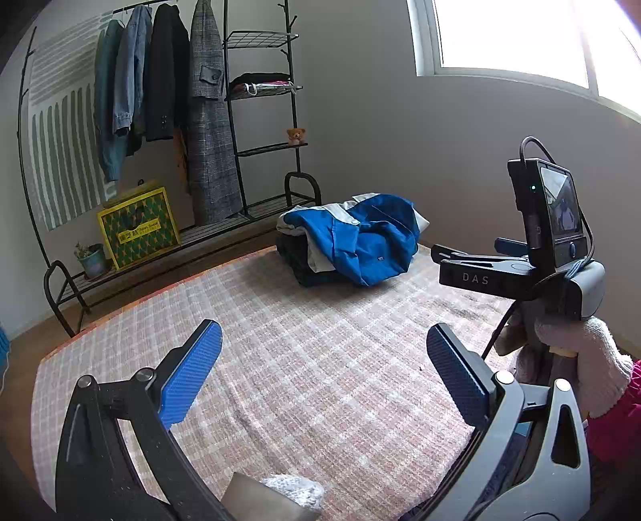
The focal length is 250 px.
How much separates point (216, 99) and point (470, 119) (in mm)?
1053

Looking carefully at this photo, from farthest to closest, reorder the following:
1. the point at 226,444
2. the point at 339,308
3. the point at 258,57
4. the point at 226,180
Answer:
the point at 258,57 → the point at 226,180 → the point at 339,308 → the point at 226,444

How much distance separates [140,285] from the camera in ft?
3.562

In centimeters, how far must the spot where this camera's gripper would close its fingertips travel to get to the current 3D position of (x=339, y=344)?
28.1

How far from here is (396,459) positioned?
20.5 centimetres

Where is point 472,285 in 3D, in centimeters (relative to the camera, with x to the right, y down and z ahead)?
(11.3, 2.4, 16.0)

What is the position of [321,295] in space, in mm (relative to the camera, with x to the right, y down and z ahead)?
(0, 84, 502)

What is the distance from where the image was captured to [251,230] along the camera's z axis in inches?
61.88

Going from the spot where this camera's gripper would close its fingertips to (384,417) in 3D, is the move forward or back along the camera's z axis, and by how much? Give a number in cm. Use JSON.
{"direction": "forward", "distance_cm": 13.3}

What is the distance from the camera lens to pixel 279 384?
0.322m

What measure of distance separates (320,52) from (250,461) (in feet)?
6.353

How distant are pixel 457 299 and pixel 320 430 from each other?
37.2 centimetres

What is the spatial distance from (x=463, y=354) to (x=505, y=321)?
9.6cm

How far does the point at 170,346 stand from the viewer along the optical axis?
38.8 centimetres

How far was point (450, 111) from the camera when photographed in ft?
2.899

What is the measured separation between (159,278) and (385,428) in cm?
131.6

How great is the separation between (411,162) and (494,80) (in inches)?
25.01

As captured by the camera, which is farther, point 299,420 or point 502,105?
point 502,105

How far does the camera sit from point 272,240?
56.61 inches

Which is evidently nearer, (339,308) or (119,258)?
(339,308)

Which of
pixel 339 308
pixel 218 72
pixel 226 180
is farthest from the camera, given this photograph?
pixel 226 180

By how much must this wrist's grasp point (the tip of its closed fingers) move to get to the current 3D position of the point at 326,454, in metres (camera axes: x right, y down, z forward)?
(0.006, 0.204, 0.094)

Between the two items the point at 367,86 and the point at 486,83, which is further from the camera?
the point at 367,86

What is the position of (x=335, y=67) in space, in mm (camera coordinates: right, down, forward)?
(88, -1192, 1258)

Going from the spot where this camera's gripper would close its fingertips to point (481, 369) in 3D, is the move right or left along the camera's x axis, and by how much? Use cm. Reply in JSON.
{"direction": "right", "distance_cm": 5.8}

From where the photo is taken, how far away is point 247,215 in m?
1.237

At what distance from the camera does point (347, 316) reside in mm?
447
